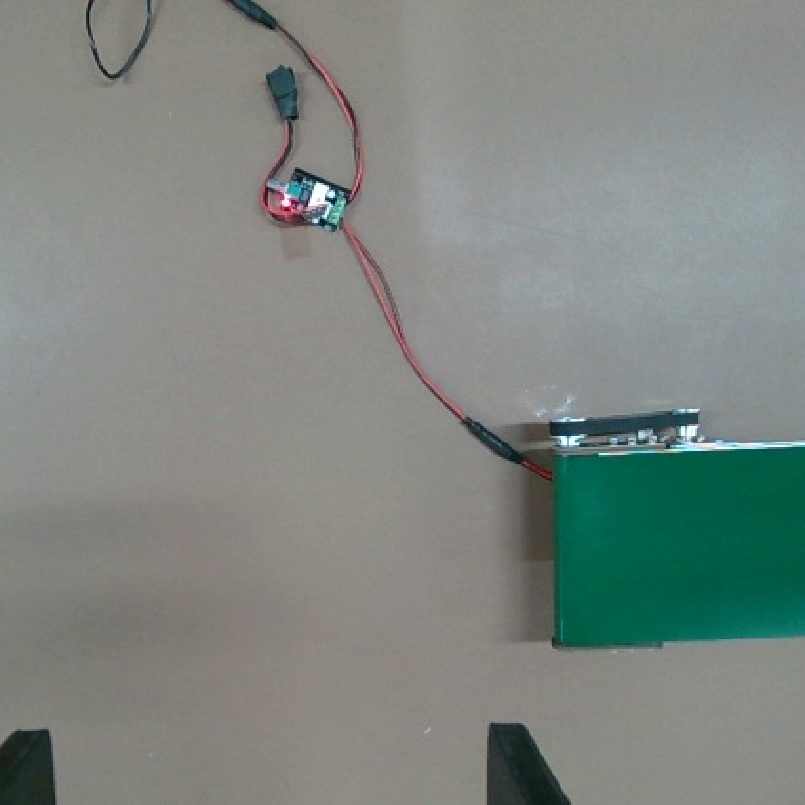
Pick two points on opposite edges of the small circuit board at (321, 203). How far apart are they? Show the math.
True span ≈ 5.0 cm
Edge pixels: (285, 188), (343, 212)
Span in pixels = √((343 - 285)² + (212 - 188)²) = 63 px
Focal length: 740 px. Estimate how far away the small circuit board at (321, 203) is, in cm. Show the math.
Depth = focal length · true span / span in pixels = 740 · 5.0 / 63 = 58.7 cm
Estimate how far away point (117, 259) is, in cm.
60.5
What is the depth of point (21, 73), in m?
0.586
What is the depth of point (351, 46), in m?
0.574
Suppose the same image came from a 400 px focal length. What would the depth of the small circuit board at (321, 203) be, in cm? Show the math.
Depth = focal length · true span / span in pixels = 400 · 5.0 / 63 = 31.7 cm
